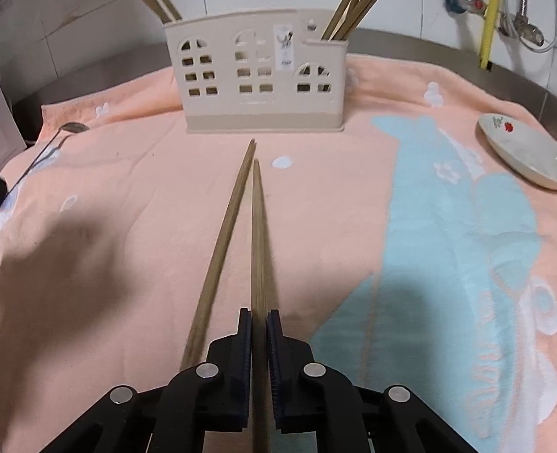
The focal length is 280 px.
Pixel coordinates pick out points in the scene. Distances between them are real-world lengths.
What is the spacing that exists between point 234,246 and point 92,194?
18.1cm

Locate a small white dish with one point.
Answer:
[525, 150]

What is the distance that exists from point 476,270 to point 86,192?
1.195ft

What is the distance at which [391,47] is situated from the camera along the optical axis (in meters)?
0.33

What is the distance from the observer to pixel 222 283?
164 mm

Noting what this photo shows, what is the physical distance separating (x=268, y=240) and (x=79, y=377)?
0.509 ft

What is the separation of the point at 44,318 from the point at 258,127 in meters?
0.29

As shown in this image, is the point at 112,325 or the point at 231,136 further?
the point at 231,136

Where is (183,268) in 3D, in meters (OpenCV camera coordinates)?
(-0.062, 0.027, 0.173)

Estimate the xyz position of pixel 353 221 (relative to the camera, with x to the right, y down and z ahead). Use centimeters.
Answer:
(5.6, -0.4, 20.0)

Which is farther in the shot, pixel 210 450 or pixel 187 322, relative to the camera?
pixel 187 322

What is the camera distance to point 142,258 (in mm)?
180

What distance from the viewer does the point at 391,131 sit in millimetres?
312

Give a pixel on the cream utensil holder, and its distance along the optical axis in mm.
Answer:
[256,82], 266 mm

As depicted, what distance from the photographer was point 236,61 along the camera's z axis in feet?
0.82

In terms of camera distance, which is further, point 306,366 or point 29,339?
point 29,339

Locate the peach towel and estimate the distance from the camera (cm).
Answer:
[122, 213], 21.6 cm

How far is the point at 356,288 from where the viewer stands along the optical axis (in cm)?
16.0

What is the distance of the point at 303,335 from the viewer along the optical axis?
0.458ft

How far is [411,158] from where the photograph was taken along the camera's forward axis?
26.7cm
